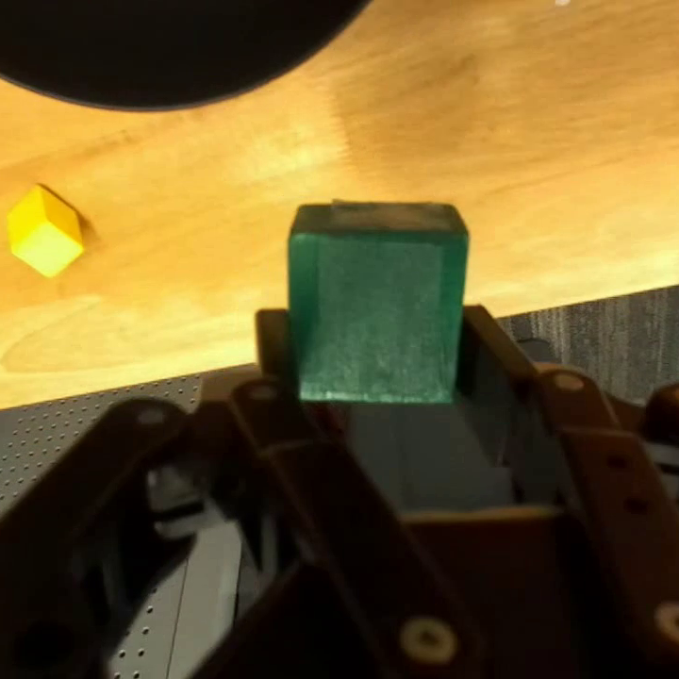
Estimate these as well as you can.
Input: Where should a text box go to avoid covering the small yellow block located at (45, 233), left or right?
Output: right
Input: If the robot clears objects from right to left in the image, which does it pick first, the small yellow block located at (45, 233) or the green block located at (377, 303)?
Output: the green block
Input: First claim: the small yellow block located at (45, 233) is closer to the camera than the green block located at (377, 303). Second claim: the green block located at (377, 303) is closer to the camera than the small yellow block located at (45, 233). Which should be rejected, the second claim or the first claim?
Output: the first claim
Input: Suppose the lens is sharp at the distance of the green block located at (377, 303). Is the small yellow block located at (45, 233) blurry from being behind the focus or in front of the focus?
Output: behind the focus
